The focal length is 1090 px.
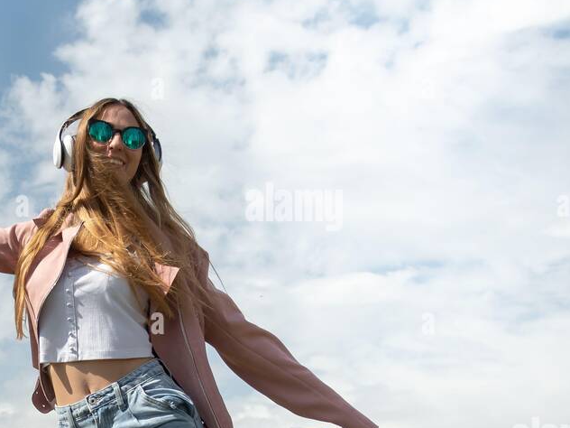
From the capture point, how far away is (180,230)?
12.1 feet

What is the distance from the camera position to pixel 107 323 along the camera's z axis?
3.37 m

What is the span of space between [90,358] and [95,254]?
35 centimetres

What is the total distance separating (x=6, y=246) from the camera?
3.63 m

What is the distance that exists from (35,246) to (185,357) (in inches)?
24.5

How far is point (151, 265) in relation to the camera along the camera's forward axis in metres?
3.45

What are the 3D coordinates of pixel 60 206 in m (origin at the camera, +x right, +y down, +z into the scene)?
(-0.75, -0.03, 3.67)

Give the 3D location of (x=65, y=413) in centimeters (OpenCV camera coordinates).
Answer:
(-68, 62, 337)

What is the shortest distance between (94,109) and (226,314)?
81 cm

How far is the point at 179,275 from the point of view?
11.3 ft

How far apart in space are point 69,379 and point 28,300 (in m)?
0.30

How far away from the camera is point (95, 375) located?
3.35m

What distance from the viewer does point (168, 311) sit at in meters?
3.41

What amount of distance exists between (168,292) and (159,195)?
44cm

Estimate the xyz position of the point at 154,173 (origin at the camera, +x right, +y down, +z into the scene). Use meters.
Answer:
(-0.44, -0.14, 3.72)

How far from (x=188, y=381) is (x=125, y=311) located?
0.95 feet

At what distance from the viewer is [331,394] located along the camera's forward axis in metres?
3.52

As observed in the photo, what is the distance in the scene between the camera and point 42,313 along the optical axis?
3.46m
